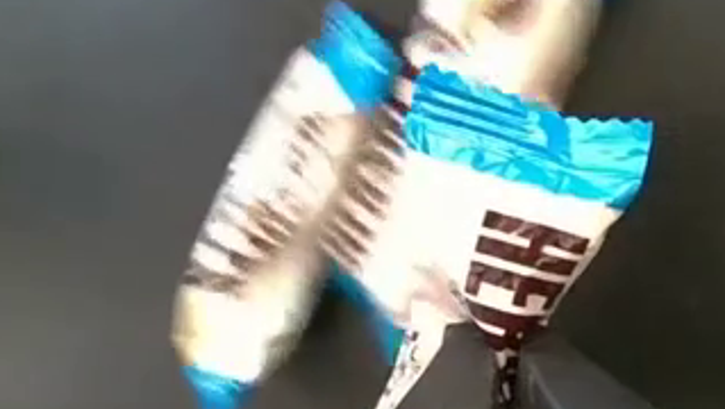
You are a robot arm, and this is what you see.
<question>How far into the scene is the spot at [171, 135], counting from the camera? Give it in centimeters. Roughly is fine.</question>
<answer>22 cm</answer>
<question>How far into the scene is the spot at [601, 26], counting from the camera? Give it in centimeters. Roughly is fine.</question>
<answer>13 cm</answer>
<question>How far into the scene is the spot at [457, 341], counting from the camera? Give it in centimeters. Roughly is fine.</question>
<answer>9 cm</answer>
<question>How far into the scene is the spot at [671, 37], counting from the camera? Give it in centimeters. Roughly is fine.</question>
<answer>12 cm</answer>
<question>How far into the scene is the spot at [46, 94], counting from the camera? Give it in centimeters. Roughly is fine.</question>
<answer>27 cm</answer>
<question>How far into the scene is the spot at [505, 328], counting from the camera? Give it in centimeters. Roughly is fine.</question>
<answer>10 cm</answer>
